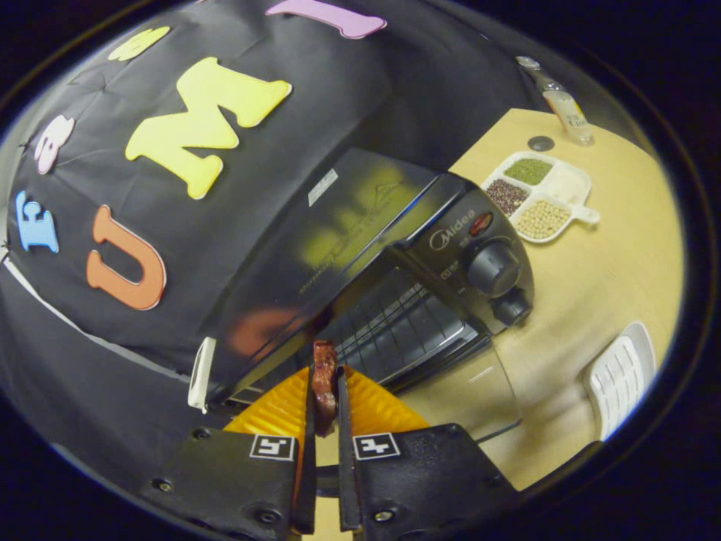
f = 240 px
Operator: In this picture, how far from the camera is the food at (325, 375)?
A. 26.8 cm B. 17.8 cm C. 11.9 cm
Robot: C
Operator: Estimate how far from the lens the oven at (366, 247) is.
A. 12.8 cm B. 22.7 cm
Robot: A
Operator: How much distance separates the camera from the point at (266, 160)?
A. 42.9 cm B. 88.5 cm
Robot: A
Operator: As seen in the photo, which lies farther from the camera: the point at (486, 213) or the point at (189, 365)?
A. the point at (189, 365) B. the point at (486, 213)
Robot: A
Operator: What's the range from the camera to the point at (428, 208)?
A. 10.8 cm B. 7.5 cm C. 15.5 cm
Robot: A
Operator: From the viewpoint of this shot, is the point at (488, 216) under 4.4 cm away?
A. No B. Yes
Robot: A
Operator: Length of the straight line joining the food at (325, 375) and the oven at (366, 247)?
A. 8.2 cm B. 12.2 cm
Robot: A
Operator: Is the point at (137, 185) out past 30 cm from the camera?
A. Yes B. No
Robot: A
